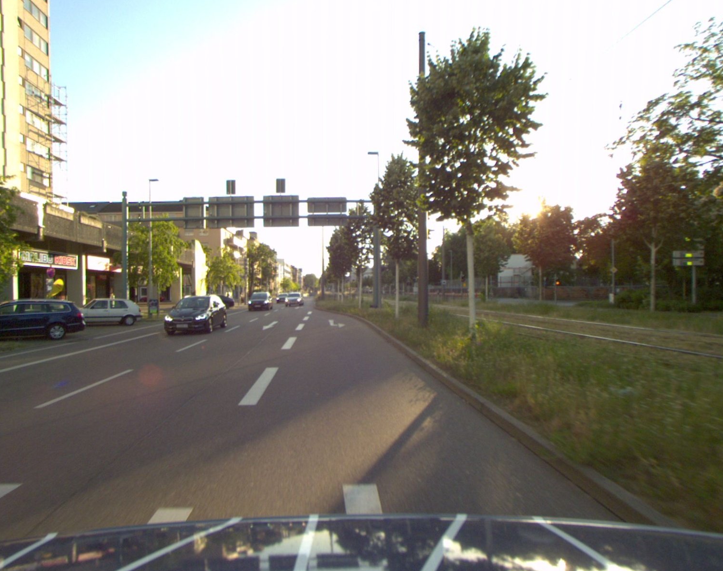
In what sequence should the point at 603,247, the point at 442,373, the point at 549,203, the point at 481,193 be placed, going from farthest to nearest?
1. the point at 603,247
2. the point at 549,203
3. the point at 481,193
4. the point at 442,373

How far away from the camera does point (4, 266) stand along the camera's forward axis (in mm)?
11674

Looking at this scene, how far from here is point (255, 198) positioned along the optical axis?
25883 millimetres

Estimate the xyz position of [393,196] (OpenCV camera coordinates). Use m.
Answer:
(1.18, -3.58, 18.07)

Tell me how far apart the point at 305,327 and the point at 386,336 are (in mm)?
6000

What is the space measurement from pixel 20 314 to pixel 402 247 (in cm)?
1508

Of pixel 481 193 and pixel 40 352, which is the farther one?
pixel 40 352

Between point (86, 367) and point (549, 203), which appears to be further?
point (549, 203)

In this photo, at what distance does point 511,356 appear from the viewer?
28.9ft

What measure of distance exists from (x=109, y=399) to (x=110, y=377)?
2.27 metres

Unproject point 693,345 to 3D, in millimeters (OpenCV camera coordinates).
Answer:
(8123, 1502, 11790)

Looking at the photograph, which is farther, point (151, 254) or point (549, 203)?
point (549, 203)

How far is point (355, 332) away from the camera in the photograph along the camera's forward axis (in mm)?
17159

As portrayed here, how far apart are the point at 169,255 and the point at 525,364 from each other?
2446 cm

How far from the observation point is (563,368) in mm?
7478

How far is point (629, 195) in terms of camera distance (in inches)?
811

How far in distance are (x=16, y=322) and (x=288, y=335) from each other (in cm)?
972

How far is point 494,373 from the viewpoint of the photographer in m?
7.35

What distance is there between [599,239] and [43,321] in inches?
1744

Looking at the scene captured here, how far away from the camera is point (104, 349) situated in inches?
523

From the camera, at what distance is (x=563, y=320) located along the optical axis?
20.4 metres

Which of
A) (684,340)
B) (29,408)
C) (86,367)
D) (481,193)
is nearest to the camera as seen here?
(29,408)

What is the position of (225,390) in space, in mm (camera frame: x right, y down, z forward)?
(-2412, 1819, 7343)
